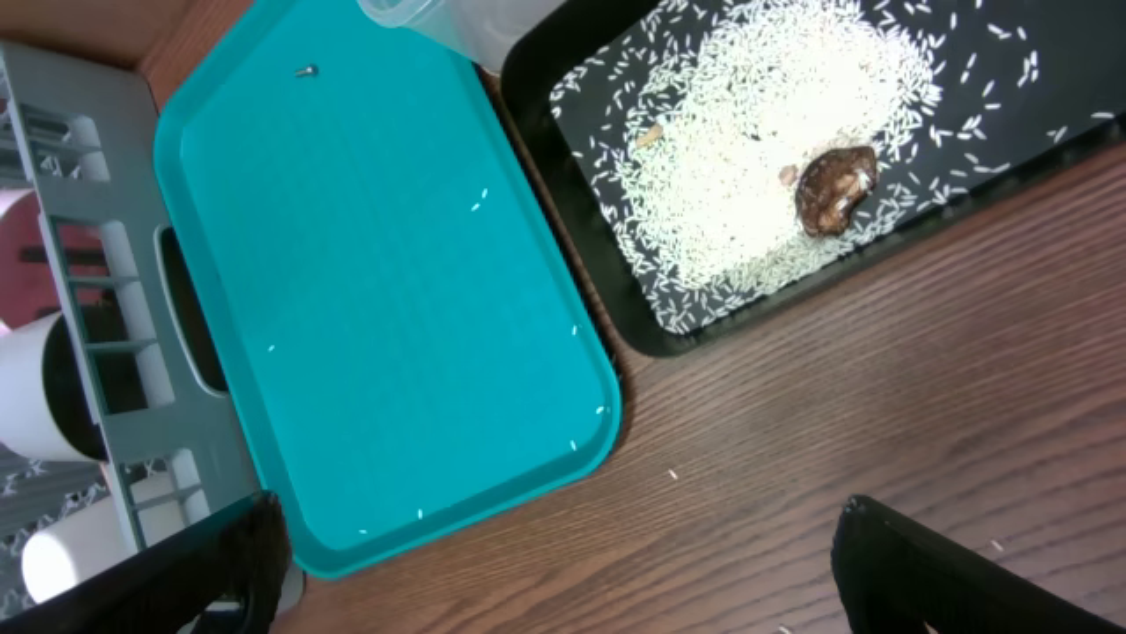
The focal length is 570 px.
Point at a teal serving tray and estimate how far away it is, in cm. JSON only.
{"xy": [350, 282], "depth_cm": 41.1}
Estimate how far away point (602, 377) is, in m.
0.32
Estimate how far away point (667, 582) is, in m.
0.32
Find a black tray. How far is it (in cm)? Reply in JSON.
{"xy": [572, 205], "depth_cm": 33.0}
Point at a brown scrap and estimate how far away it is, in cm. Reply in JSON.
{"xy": [834, 185], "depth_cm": 25.9}
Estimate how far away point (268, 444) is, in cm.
44.6
